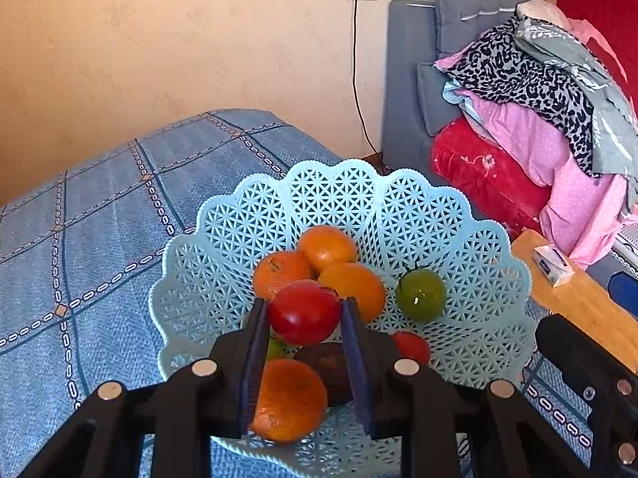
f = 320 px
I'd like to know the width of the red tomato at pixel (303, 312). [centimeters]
Just about 2.6 centimeters.
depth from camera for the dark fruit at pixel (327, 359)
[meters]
Roughly 0.155 meters from the viewpoint.
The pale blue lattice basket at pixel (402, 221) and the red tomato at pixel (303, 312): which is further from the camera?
The pale blue lattice basket, by depth.
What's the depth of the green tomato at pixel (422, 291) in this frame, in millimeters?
That's 184 millimeters.
